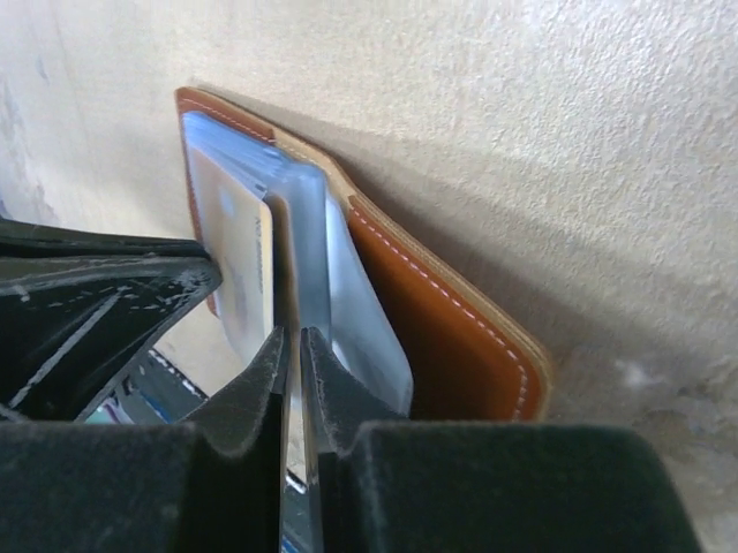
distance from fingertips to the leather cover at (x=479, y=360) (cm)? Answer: 5.6
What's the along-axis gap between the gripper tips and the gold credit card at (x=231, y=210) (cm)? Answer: 3.7
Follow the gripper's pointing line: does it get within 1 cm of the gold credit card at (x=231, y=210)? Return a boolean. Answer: false
